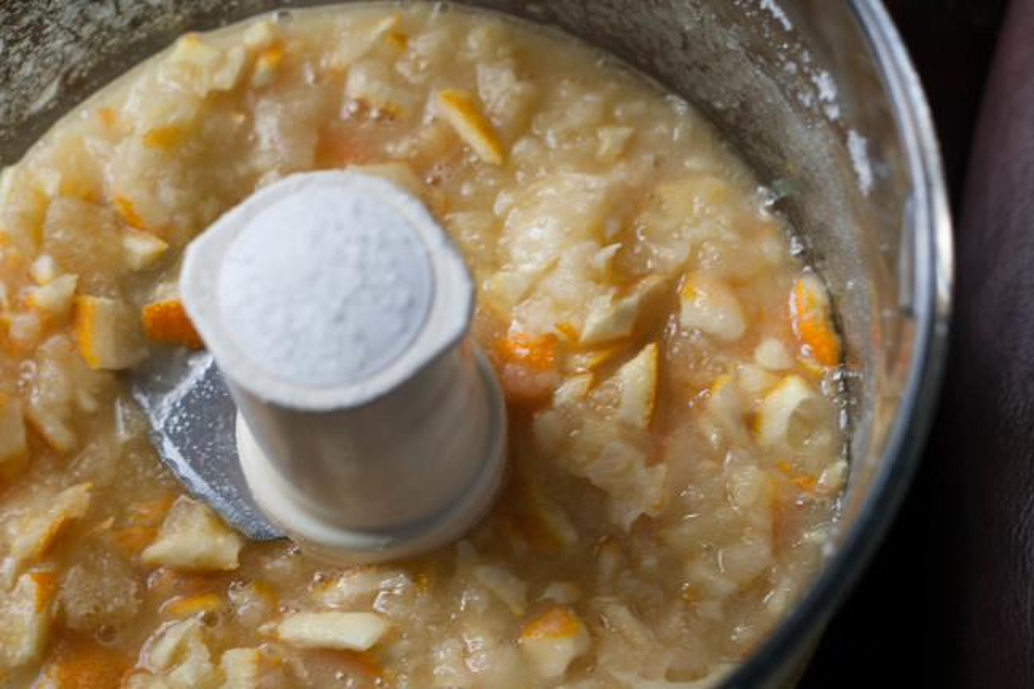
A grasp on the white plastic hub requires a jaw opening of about 1.4 inches.
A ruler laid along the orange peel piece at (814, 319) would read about 0.6 inches.
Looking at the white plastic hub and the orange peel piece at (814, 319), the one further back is the orange peel piece.
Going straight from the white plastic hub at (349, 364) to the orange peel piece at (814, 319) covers 3.9 inches.
